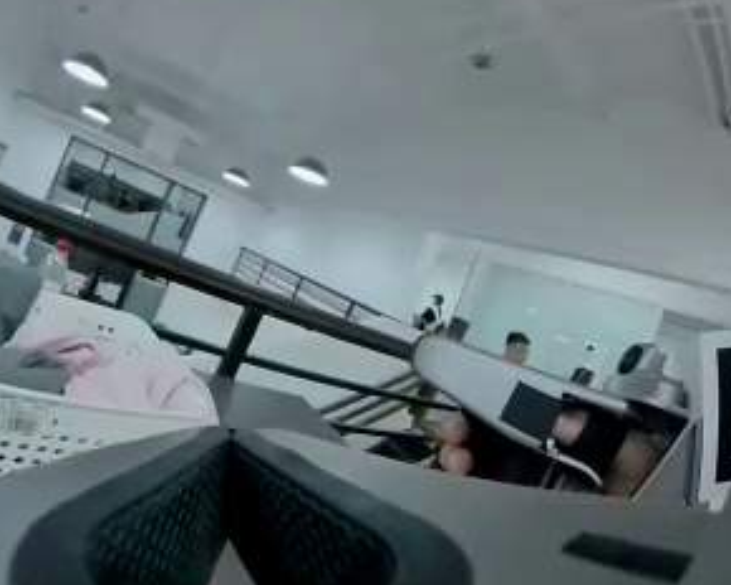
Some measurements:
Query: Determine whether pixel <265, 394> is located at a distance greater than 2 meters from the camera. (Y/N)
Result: N
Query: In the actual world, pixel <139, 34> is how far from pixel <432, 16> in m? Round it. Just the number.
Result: 3.7
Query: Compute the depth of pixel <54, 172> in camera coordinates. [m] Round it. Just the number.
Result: 5.0
